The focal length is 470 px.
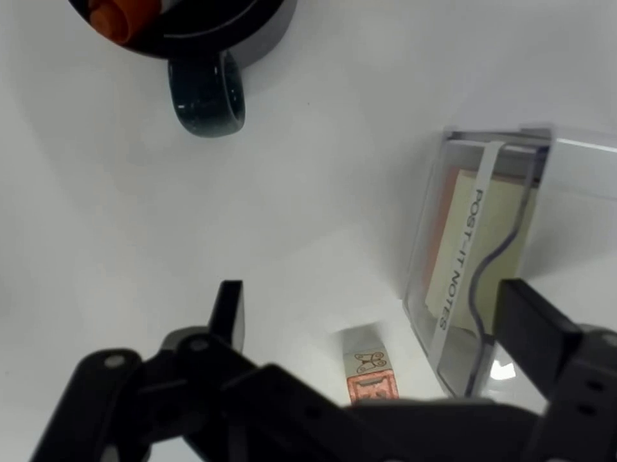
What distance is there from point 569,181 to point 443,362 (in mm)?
92

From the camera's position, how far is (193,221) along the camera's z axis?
0.303 meters

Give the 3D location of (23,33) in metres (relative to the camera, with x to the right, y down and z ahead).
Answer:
(-0.170, -0.118, 0.274)

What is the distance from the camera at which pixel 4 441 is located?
0.341m

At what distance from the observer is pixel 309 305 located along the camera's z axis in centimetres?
31.8

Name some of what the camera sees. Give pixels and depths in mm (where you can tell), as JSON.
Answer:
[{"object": "strip label", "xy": [460, 264]}, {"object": "orange-capped marker", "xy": [123, 18], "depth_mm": 172}, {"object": "small cube", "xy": [371, 375], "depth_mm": 294}, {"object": "white table", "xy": [81, 256], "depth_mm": 308}, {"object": "clear box", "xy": [457, 361]}]

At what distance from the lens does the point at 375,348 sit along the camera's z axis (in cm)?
32.5

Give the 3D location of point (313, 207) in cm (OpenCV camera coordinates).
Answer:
(0.3, -1.5, 30.2)

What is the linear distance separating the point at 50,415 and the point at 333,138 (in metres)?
0.285

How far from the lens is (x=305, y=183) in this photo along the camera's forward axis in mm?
298

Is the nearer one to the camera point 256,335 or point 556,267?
point 556,267

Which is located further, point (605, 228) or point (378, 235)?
point (378, 235)

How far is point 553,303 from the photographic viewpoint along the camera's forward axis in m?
0.171

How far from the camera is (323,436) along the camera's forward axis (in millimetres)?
77

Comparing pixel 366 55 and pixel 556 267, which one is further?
pixel 366 55

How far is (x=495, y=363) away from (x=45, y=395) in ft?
1.022

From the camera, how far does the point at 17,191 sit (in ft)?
0.972

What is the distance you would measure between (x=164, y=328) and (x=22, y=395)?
121 mm
